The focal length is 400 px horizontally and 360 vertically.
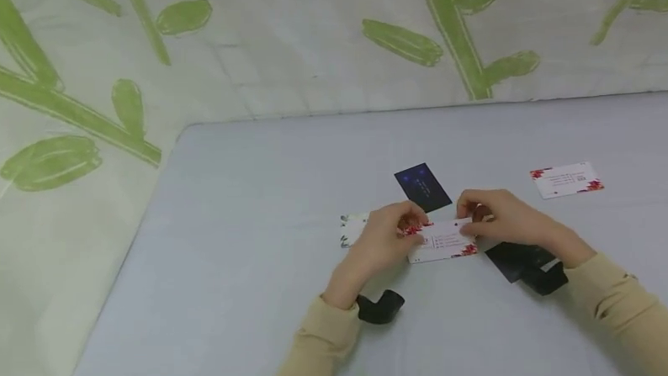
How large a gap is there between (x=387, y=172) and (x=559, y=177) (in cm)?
25.2

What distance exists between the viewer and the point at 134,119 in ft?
2.140

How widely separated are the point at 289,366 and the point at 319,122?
0.427 metres

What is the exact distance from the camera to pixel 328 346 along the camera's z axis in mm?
406

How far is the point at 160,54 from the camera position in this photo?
1.951 ft

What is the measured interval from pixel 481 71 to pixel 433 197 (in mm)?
221

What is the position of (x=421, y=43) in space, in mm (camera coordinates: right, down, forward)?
(119, -218, 517)

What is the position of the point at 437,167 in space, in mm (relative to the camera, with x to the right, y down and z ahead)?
(160, -35, 592)

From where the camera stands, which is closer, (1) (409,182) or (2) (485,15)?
(2) (485,15)

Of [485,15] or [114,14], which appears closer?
[485,15]

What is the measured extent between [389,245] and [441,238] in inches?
3.62

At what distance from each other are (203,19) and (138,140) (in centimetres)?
24.1

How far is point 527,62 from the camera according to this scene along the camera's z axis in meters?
0.518

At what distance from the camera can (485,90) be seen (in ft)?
1.954

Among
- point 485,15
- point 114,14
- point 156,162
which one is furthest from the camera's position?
point 156,162

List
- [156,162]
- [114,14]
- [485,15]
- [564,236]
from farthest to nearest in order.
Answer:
[156,162]
[114,14]
[485,15]
[564,236]

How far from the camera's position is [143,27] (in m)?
0.553

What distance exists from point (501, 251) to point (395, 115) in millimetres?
315

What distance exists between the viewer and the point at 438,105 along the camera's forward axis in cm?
65.3

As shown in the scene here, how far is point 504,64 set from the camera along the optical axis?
536 millimetres

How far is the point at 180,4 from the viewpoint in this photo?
517 millimetres

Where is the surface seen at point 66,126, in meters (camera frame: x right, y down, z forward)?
(-0.319, -0.084, 0.534)

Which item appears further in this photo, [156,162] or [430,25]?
[156,162]
